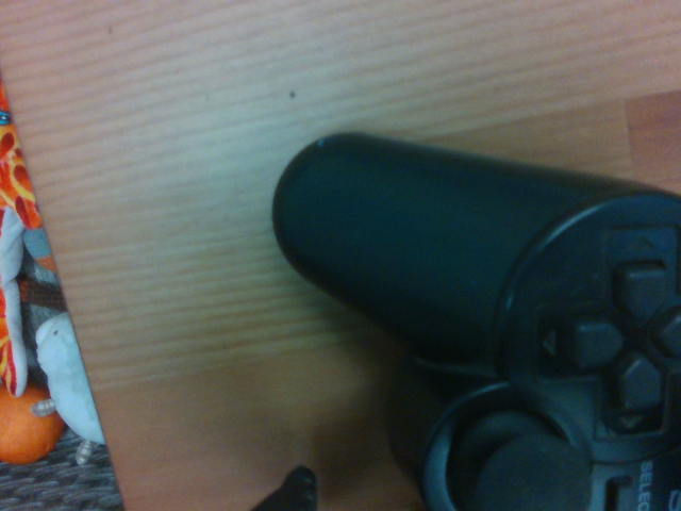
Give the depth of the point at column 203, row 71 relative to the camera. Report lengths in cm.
14.5
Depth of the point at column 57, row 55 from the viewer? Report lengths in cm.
14.4
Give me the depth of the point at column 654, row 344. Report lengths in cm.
10.1
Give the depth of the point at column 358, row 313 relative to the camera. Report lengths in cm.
12.8
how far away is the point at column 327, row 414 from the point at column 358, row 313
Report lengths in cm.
4.1
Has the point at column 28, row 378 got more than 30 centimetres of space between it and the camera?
yes
